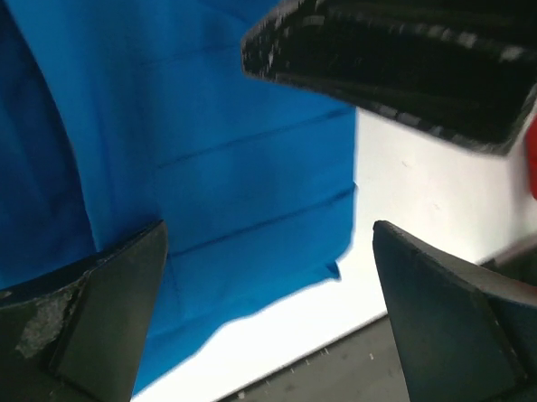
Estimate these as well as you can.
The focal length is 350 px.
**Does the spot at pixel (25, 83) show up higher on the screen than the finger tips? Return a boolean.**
true

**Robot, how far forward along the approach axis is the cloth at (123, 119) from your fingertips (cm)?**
4.0 centimetres

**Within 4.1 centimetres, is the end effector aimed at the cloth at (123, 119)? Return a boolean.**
false

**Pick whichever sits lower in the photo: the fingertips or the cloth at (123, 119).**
the fingertips

